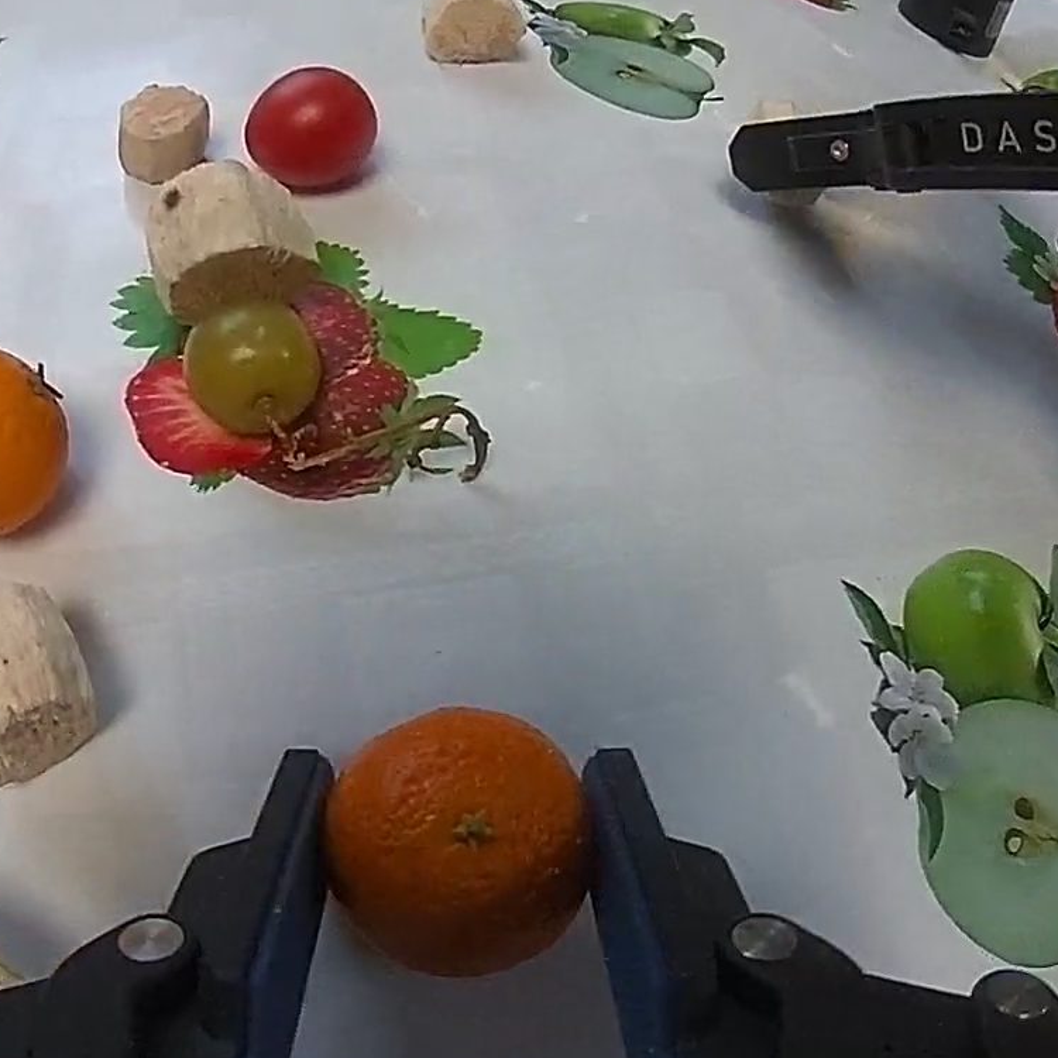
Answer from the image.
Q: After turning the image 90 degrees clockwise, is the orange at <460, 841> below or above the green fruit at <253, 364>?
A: below
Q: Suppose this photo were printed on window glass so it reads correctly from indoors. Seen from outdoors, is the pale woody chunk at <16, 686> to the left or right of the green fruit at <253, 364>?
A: right
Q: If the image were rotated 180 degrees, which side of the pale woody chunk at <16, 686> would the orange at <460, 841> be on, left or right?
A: left
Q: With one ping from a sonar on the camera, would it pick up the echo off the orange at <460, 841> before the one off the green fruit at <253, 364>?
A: yes
